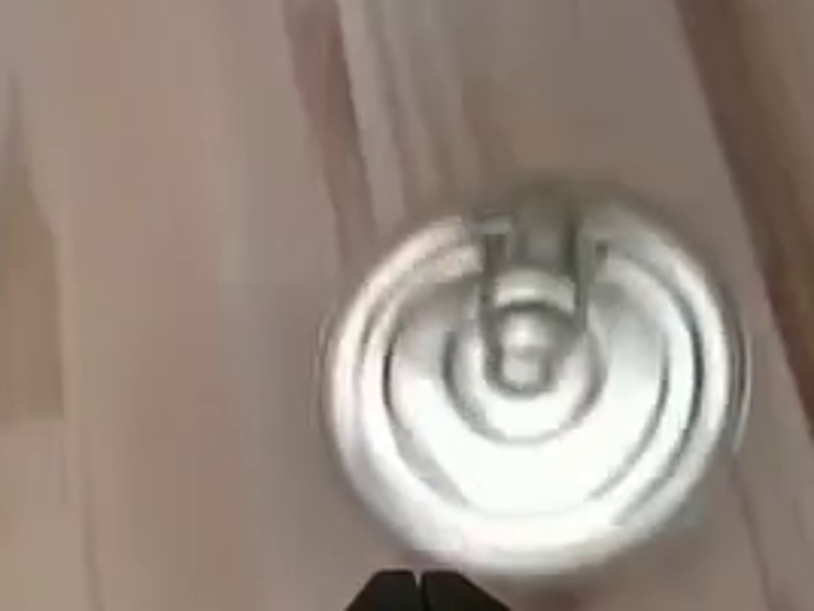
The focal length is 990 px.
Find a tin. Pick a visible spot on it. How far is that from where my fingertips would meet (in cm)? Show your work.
Where the fingertips would meet: pixel (430, 608), depth ~ 10.9 cm
Tin: pixel (536, 354), depth ~ 23.6 cm
Ahead = object depth - fingertip depth = 23.6 - 10.9 = 12.7 cm
Right of the fingertips ~ 3.8 cm
Down from the fingertips ~ -3.9 cm
Total distance = sqrt(ahead**2 + right**2 + down**2) = sqrt(12.7**2 + 3.8**2 + (-3.9)**2) = 13.8 cm
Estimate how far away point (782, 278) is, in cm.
22.8
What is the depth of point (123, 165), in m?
0.289
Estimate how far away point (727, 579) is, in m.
0.214
